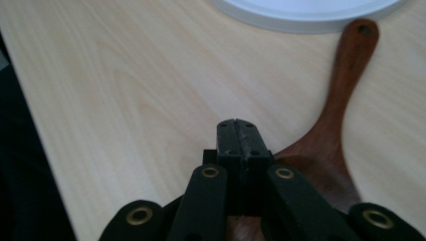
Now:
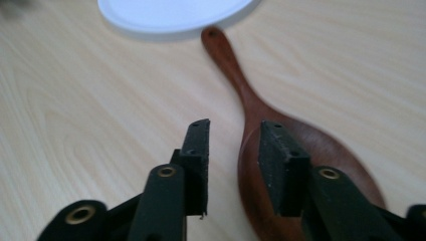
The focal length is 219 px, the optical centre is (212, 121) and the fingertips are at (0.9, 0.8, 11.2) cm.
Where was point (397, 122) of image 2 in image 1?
out of view
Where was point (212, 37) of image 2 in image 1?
[360, 34]
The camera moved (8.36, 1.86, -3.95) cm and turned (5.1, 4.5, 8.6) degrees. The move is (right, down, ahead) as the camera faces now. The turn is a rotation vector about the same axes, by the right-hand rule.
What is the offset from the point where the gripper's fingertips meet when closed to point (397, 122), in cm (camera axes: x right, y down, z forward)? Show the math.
Same point in image 1: out of view, so can't triangulate
Depth by eye ≈ 15.3 cm
Right of the camera ≈ 13.1 cm
Down from the camera ≈ 0.1 cm
From the fingertips = (right, down, depth) − fingertips = (13.1, 0.1, 15.3) − (0.9, 0.8, 11.2) = (12.2, -0.7, 4.1) cm
Between the fingers? no
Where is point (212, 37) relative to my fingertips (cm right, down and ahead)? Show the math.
Same point in image 1: (360, 34)
Lens distortion: small
Without the rotation = (360, 34) rotated by (-5.1, -4.5, -8.6) degrees = (320, 41)
Parallax in x = 320 − 212 = 108 px
Pixels from centre = 320 − 212 = 108 px
Depth = (focal length × move right − pixels from centre × move ahead) ÷ parallax = (219 × 8.36 − 108 × (-3.95)) ÷ 108 = (1830.84 − (-426.6)) ÷ 108 = 2257.44 ÷ 108 = 20.9 cm
Right of the camera = (x − centre x) × depth ÷ focal length = (212 − 212) × 20.9 ÷ 219 = 0.0 cm
Down from the camera = (y − centre y) × depth ÷ focal length = (37 − 121) × 20.9 ÷ 219 = -8.0 cm
From the fingertips = (right, down, depth) − fingertips = (0.0, -8.0, 20.9) − (0.9, 0.8, 11.2) = (-0.9, -8.8, 9.7) cm
Between the fingers? no
